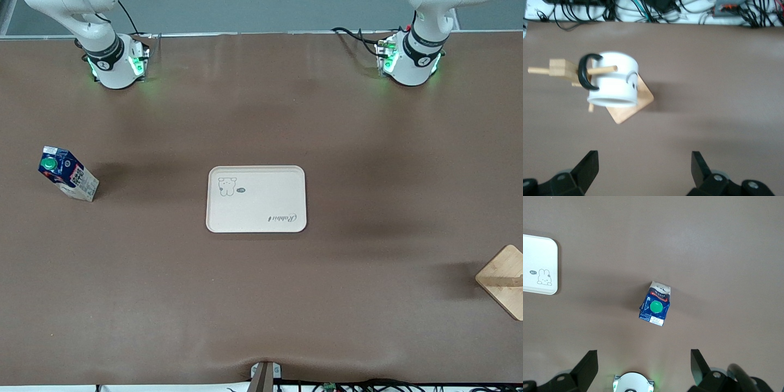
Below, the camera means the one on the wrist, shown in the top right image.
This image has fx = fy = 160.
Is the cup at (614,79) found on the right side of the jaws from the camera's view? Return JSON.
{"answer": false}
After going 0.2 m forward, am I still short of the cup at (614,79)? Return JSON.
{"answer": false}
